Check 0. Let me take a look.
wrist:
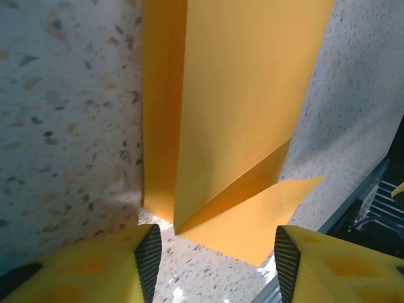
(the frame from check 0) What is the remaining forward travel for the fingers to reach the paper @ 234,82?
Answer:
3.2 centimetres
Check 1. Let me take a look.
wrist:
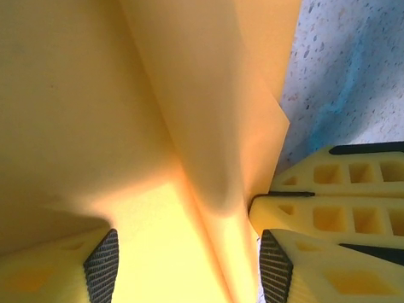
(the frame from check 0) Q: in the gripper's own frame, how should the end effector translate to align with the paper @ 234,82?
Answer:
0.6 centimetres right and 4.8 centimetres up
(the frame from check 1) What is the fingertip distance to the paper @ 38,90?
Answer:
5.8 centimetres
